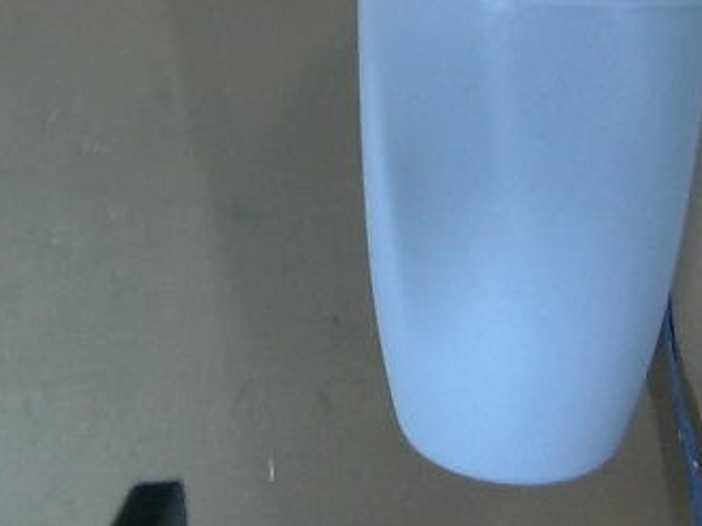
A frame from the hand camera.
Operator: Tell me whether the cup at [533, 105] is left or right of the end effector.
Robot: right
Operator: If the hand keeps moving straight where it points, how far until the fingertips are level with the cup in m? A rough figure will do.
Robot: 0.04
